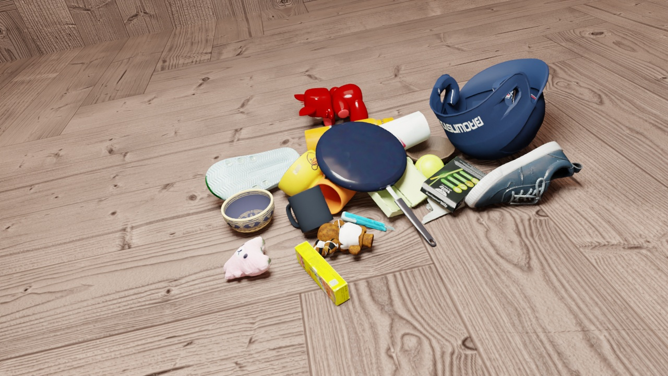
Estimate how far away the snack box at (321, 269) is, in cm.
87.2
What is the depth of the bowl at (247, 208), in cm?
103.5
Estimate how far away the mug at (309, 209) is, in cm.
99.5
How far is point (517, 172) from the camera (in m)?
0.92
